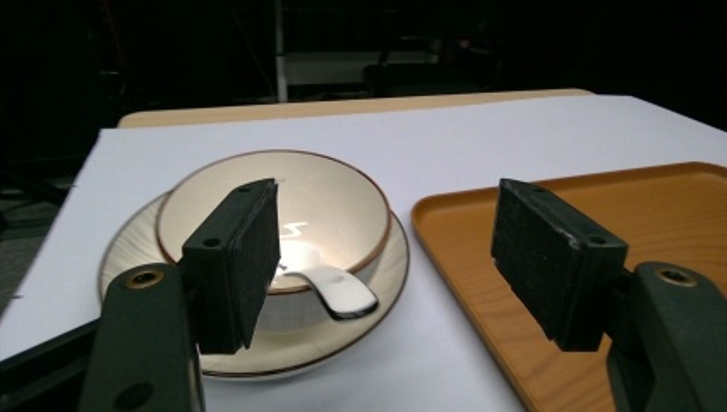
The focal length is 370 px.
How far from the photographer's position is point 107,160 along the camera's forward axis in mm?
347

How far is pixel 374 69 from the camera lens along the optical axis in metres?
1.345

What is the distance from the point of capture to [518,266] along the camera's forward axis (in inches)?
3.74

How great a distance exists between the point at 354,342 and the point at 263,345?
4.3 cm

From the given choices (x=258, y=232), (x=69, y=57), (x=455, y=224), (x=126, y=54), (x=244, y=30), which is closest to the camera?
(x=258, y=232)

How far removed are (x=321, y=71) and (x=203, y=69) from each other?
1.681 ft

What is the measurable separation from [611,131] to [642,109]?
150 millimetres

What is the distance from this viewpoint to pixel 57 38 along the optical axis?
115.4 centimetres

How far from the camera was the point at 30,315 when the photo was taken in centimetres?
21.2

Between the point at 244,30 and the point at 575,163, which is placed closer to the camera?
the point at 575,163

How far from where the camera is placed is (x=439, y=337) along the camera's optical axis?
8.57 inches

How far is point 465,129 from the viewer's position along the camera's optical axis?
46.5 centimetres

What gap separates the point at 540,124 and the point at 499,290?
336 mm

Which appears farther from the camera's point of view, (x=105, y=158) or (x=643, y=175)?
(x=643, y=175)

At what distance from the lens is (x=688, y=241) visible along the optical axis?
1.012 feet

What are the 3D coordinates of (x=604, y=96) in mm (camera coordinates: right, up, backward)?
(403, 183, -617)

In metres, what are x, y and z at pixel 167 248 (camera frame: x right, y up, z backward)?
(-0.088, -0.019, -0.166)

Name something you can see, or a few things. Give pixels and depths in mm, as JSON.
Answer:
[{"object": "spoon", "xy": [338, 292], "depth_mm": 126}]
